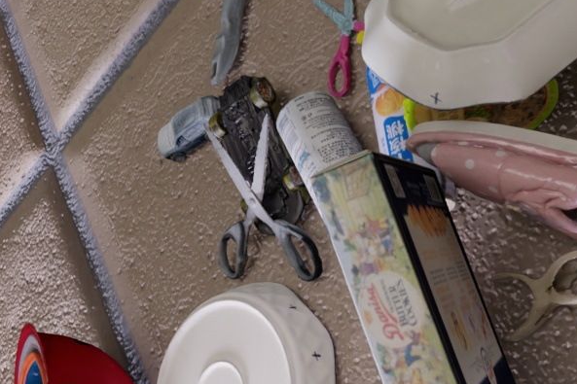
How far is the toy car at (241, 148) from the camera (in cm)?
83.1
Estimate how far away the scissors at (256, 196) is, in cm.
79.5
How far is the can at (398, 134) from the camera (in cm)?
72.0
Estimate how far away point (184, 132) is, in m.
0.902
